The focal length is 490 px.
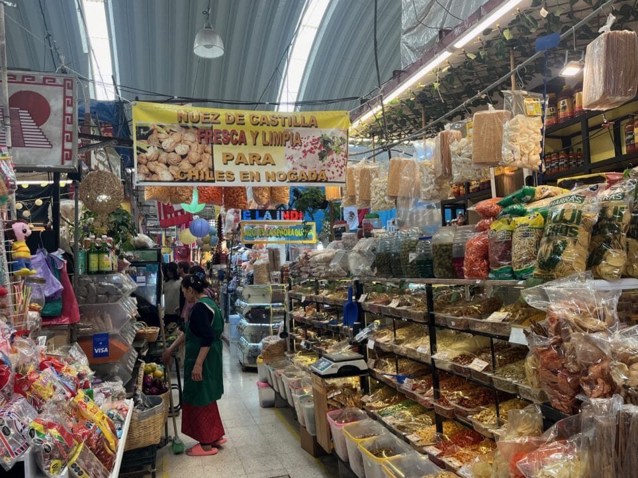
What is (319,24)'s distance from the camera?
12989 mm

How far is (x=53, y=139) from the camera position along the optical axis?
3.06 meters

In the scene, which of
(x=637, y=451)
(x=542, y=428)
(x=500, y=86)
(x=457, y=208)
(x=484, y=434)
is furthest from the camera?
(x=457, y=208)

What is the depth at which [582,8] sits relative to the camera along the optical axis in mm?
3530

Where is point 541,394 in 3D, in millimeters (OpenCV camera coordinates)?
(953, 665, 2102)

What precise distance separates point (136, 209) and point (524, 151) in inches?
443

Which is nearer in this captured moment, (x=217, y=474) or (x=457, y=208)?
(x=217, y=474)

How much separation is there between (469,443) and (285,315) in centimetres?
402

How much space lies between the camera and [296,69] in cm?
1466

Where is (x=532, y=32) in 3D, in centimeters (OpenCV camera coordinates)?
(164, -159, 374)

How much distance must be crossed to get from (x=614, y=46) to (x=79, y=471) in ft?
9.68

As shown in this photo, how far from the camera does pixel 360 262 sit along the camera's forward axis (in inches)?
174

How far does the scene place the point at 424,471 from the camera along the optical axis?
3015mm

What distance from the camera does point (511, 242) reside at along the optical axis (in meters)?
2.53

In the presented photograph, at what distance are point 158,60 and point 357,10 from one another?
5.57 m

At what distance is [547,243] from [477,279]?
0.58 m

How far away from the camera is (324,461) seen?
4470 millimetres

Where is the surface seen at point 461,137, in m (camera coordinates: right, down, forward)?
(0.98, -0.70, 3.35)

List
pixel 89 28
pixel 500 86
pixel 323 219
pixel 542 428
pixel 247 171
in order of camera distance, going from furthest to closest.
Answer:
pixel 89 28, pixel 323 219, pixel 500 86, pixel 247 171, pixel 542 428

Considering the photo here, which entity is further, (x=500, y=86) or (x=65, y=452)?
(x=500, y=86)

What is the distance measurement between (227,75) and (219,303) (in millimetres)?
6731

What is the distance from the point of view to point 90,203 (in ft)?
13.9

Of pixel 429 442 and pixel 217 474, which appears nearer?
pixel 429 442
